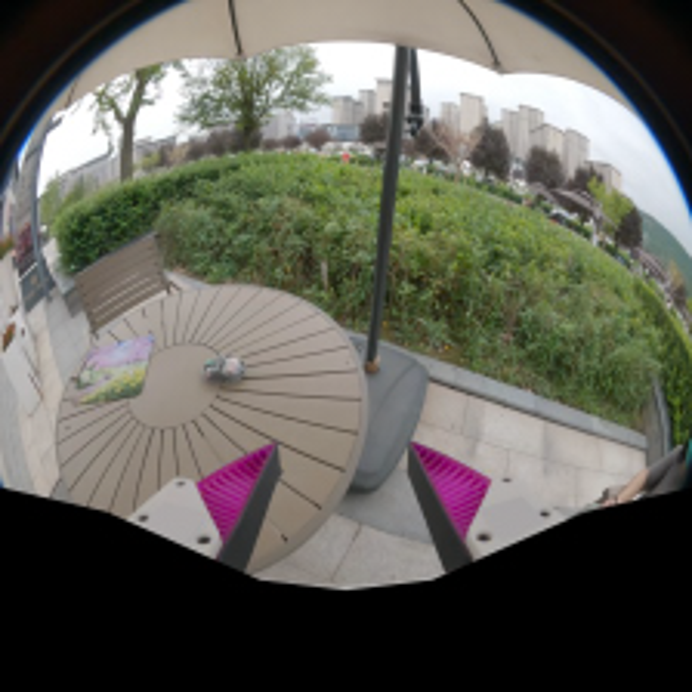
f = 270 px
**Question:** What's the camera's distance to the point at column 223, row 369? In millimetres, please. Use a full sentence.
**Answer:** The distance from the camera to the point at column 223, row 369 is 518mm.

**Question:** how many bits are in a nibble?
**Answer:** four bits

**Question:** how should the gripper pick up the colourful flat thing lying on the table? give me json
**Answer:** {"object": "colourful flat item", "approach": "slide it slightly past the table edge, then pinch the overhanging part", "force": "gentle", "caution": "avoid creasing or bending it"}

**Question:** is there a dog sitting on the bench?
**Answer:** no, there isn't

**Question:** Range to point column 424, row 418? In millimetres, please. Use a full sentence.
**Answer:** The photo places point column 424, row 418 at a depth of 1507mm.

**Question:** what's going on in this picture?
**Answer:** a gripper with pink-lined fingers is held over an outdoor patio area with a round slatted table, greenery behind it and tall buildings in the distance.

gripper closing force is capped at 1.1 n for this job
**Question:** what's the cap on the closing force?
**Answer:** 1.1 n

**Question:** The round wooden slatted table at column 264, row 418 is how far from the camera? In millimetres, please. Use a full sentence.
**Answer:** The distance from the camera to the round wooden slatted table at column 264, row 418 is 467mm.

